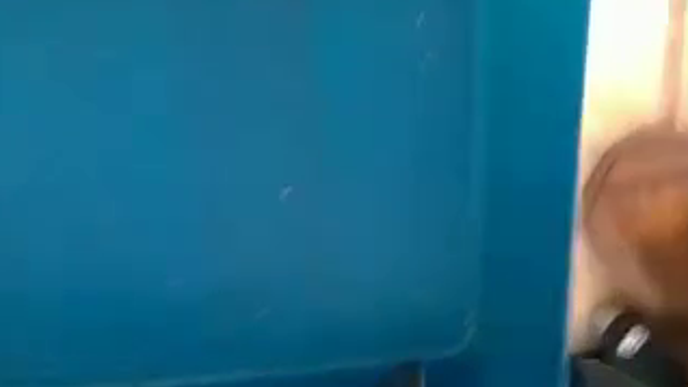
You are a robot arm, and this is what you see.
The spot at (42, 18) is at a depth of 23.4 centimetres.
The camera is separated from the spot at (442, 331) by 26.9 centimetres.
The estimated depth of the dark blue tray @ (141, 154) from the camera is 24.5 centimetres.
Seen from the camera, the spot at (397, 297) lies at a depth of 26.4 centimetres.
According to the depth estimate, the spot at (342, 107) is 24.7 centimetres from the camera.
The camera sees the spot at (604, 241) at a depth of 25.7 centimetres.
